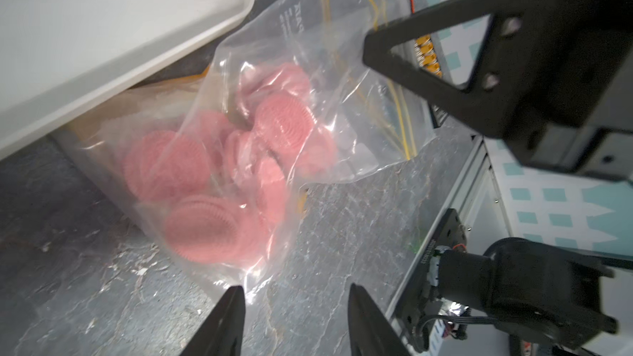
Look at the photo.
How far is the ziploc bag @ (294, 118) beyond where the jaws currently end, along the gripper axis, in m? about 0.099 metres
Which vertical way does the arm shift, in its camera's picture, to aim straight at the ziploc bag? up
